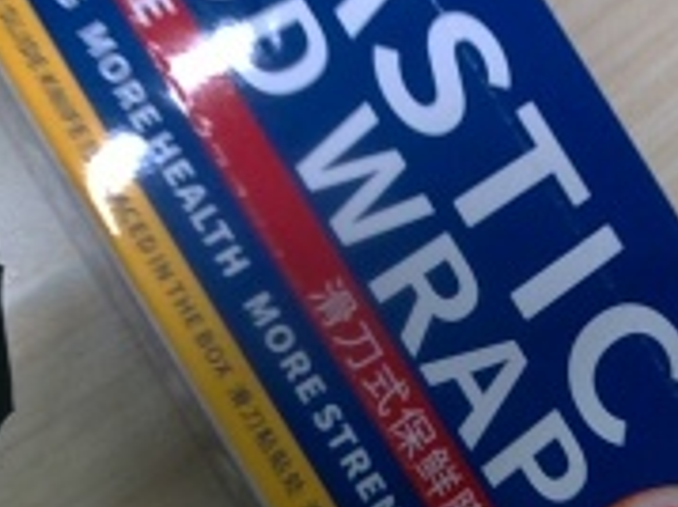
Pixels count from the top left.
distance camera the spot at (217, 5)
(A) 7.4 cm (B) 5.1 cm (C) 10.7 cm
(A) 7.4 cm
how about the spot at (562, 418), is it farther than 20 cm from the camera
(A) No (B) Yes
(A) No
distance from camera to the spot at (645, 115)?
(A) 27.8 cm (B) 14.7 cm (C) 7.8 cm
(B) 14.7 cm
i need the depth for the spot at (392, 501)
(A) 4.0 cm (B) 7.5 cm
(B) 7.5 cm
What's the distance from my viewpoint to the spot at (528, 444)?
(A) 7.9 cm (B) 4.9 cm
(A) 7.9 cm
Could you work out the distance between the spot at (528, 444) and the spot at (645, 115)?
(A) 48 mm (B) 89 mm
(B) 89 mm
